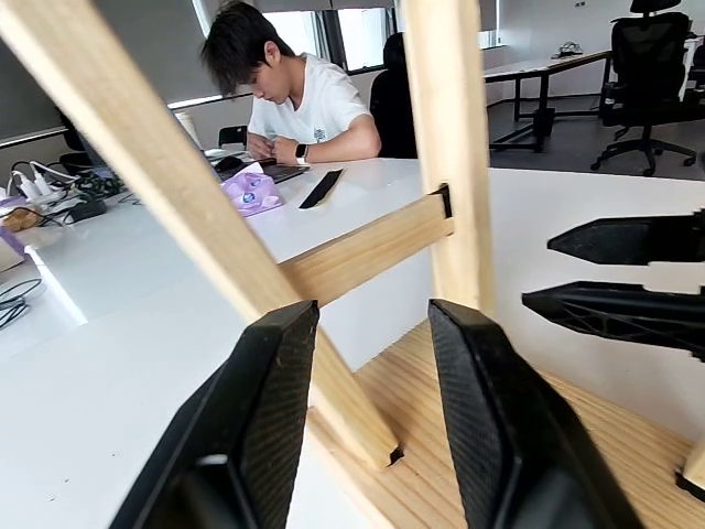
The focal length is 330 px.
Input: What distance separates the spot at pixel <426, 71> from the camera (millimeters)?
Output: 160mm
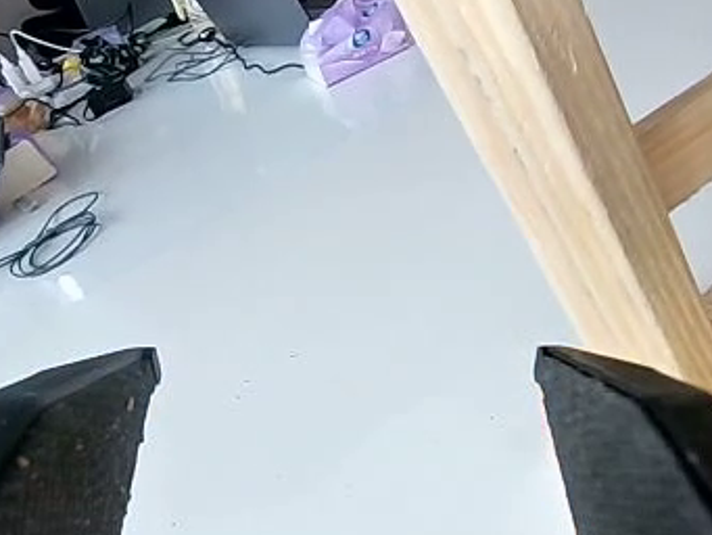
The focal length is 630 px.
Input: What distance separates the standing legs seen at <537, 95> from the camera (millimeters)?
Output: 140mm
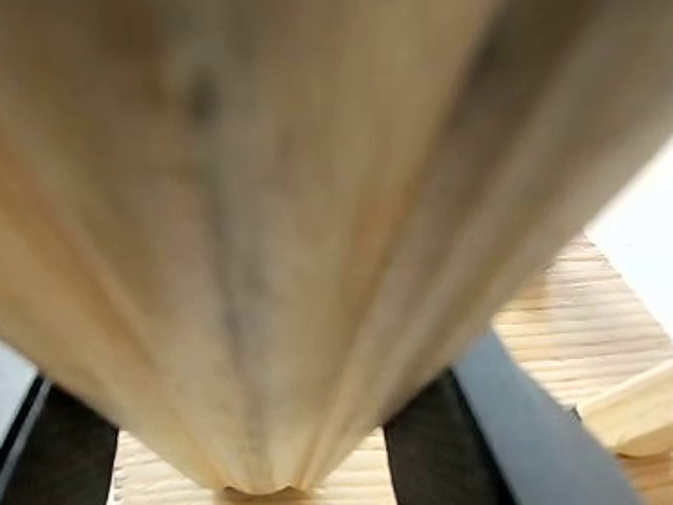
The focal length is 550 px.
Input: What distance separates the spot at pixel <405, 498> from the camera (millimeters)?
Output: 79mm
